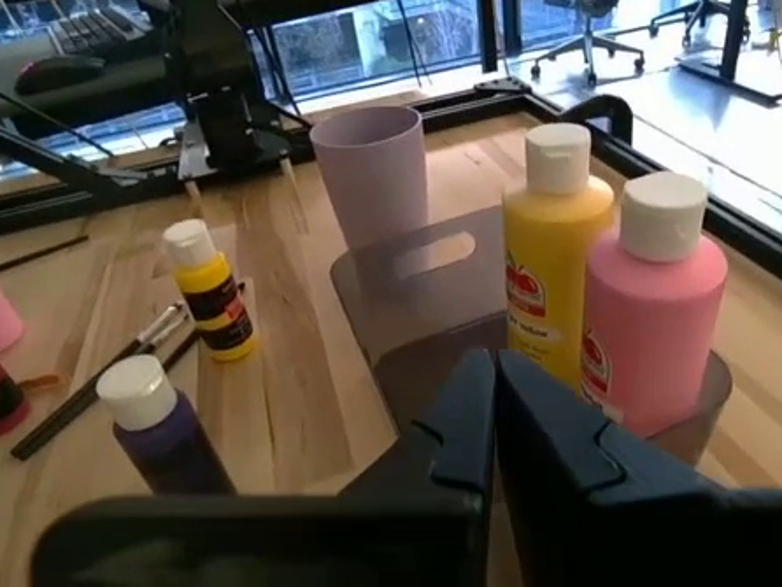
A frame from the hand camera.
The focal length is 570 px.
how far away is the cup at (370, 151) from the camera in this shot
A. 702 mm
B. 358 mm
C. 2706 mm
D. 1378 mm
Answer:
B. 358 mm
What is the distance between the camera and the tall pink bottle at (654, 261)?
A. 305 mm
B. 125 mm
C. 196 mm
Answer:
C. 196 mm
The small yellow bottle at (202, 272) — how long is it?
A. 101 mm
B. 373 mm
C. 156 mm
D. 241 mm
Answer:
A. 101 mm
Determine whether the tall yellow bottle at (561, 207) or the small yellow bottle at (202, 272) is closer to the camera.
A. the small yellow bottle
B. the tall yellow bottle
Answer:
B. the tall yellow bottle
